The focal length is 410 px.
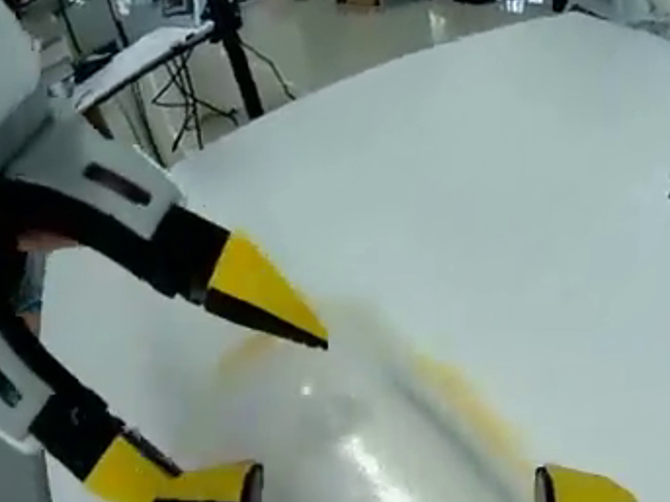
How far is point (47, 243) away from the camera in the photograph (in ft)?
0.431

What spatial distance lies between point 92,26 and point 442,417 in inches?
226.26

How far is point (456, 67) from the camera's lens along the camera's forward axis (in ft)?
1.873

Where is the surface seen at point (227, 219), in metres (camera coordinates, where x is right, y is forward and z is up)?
(-0.111, 0.413, 0.032)

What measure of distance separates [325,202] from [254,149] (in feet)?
0.589

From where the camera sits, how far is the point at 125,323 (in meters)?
0.348

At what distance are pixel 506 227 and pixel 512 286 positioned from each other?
0.201 feet

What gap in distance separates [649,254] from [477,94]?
12.54 inches

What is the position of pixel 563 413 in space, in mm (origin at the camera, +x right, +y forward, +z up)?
(126, 193, -91)

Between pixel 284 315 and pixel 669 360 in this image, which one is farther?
pixel 669 360

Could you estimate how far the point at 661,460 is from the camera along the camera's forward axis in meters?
0.150

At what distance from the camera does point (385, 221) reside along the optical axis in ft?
1.140

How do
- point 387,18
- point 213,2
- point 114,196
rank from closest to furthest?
point 114,196
point 213,2
point 387,18

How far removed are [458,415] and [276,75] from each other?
2.920 metres

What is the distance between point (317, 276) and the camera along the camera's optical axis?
1.054 feet

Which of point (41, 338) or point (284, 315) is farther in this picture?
point (41, 338)

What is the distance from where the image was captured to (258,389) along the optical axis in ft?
0.860

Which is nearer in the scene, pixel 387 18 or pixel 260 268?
pixel 260 268

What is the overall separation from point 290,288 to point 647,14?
2.068m

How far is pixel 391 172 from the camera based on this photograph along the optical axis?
15.58 inches

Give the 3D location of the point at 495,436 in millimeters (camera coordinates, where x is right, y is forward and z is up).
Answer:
(86, 197, -102)

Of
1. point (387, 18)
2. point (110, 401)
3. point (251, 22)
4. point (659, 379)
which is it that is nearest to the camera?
point (659, 379)

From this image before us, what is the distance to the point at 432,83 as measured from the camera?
1.763 feet
